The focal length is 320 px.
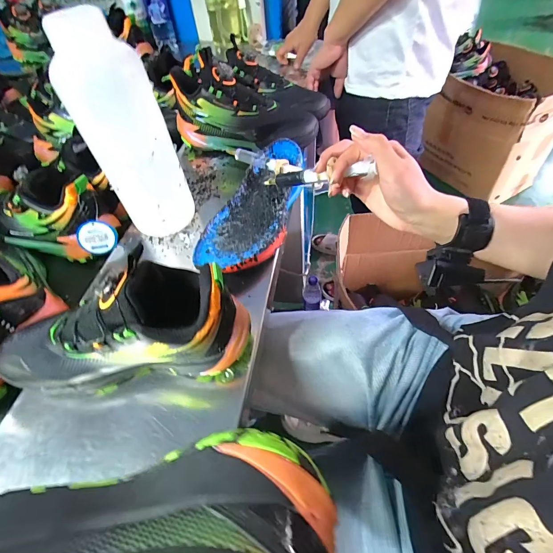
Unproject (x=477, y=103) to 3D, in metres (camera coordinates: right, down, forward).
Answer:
(0.820, -0.707, 1.304)

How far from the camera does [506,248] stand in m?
0.327

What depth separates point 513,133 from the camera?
1.254 meters

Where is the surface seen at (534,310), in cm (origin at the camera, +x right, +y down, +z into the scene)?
(19.7, 2.6, 24.4)

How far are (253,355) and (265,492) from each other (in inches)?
7.59

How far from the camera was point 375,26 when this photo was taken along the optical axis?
0.587 m

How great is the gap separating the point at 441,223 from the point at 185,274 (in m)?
0.264

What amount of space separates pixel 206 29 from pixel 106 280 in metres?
1.045

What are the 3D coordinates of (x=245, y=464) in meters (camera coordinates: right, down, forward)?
(-0.016, 0.096, 0.163)

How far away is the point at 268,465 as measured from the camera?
0.538ft

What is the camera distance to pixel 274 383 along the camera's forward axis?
0.426 meters

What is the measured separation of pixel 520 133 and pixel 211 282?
1.514 m

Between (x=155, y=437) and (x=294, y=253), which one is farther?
(x=294, y=253)

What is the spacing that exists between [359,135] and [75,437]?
39.6cm

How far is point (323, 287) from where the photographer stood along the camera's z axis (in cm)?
126.4

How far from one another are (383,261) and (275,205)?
2.211ft

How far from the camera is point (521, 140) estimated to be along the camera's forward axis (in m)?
1.265

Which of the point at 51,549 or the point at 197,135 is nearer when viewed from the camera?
the point at 51,549

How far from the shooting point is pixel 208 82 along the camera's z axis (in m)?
0.510

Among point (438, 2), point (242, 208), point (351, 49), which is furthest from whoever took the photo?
point (351, 49)

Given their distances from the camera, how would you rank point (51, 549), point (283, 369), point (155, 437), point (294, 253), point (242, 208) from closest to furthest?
1. point (51, 549)
2. point (155, 437)
3. point (283, 369)
4. point (242, 208)
5. point (294, 253)

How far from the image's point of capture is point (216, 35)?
3.198ft
